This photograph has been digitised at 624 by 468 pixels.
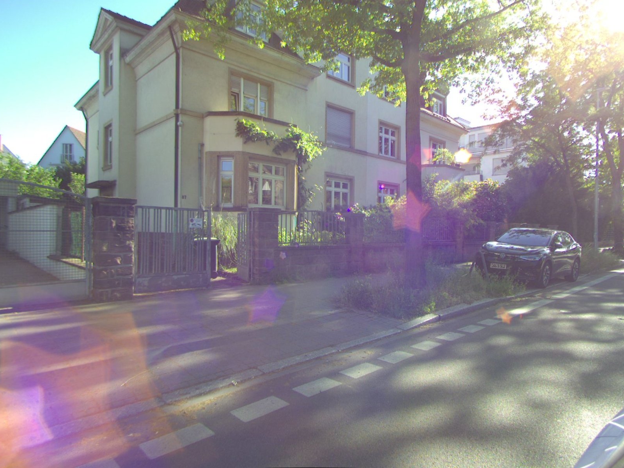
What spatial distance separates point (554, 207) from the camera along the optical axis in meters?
26.5

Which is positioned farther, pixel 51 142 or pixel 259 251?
pixel 51 142

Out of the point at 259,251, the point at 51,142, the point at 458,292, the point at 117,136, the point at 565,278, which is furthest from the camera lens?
the point at 51,142

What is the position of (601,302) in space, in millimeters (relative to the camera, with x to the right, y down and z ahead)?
(6302, 1421, 8464)

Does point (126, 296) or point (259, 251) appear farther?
point (259, 251)

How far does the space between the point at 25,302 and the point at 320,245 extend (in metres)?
6.53

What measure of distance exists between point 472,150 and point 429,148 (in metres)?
22.1

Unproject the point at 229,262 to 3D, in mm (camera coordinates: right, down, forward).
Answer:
(-2530, 830, 11890)

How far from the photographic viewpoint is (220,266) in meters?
11.5

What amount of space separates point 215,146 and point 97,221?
22.9ft

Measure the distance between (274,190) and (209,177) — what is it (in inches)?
194

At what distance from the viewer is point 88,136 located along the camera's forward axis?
71.3ft

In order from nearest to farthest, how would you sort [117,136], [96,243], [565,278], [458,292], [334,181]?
1. [96,243]
2. [458,292]
3. [565,278]
4. [117,136]
5. [334,181]

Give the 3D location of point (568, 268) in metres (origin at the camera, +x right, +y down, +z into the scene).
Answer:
(8.25, 1.08, 12.49)

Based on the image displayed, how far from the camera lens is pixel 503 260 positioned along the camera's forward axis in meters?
10.9

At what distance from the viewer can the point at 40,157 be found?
52714 millimetres

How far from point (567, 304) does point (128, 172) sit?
15618 mm

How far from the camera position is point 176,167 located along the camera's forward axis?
13.1 metres

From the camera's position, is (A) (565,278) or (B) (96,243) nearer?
(B) (96,243)

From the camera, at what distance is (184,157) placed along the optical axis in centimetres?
1313

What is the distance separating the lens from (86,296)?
6.89m

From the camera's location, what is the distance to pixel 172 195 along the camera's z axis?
13526 millimetres

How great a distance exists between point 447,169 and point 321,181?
9.47 meters
